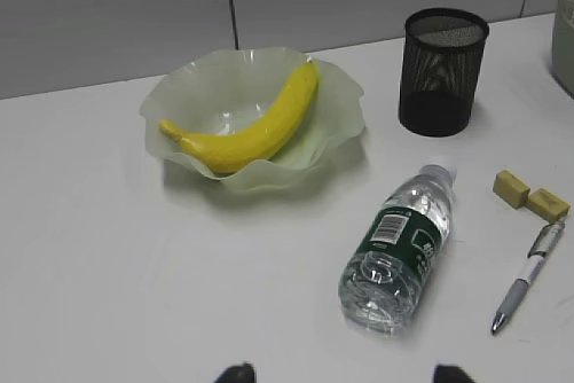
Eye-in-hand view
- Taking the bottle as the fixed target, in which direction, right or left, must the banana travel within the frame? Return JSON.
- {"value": "right"}
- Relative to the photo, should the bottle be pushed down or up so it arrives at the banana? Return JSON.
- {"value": "up"}
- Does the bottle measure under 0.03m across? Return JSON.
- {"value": false}
